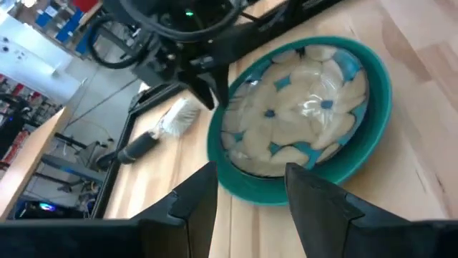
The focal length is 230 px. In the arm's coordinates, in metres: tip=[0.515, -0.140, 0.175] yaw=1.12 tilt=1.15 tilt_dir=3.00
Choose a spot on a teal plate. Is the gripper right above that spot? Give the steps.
Teal plate: pixel (261, 190)
Where the gripper would land: (345, 250)
Gap right in the picture ≈ -0.068 m
Gap up in the picture ≈ 0.067 m
Picture right, in the arm's axes = (cos(yaw), sin(yaw)) = (cos(1.12), sin(1.12)) = (0.436, 0.900)
Picture up, in the arm's axes = (-sin(yaw), cos(yaw)) = (-0.900, 0.436)
Move = gap right × picture right + gap up × picture up = -0.068 × (0.436, 0.900) + 0.067 × (-0.900, 0.436) = (-0.090, -0.032) m
Goal = tip + move = (0.515, -0.140) + (-0.090, -0.032) = (0.425, -0.172) m
Length of the move = √((-0.090)² + (-0.032)²) = 0.096 m
Lined up (within 0.02 m)? 0.096 ≥ 0.02, so no
